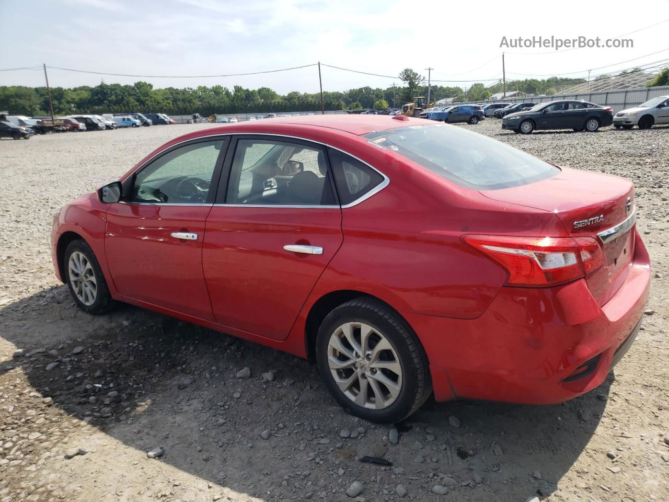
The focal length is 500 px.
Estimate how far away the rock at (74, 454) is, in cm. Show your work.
Edges: (64, 457), (86, 450)
Real size ≈ 13.3 cm
Apparent size = √((86 - 64)² + (457 - 450)²) = 23 px
Depth = focal length · real size / apparent size = 500 · 13.3 / 23 = 289.1 cm
